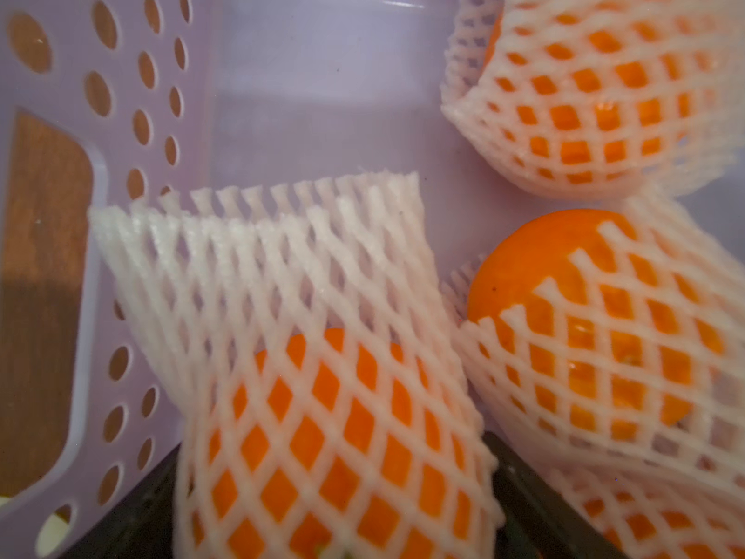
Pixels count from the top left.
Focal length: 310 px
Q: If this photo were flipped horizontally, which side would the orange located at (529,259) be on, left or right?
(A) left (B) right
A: A
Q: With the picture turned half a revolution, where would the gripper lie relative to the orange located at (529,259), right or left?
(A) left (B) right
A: B
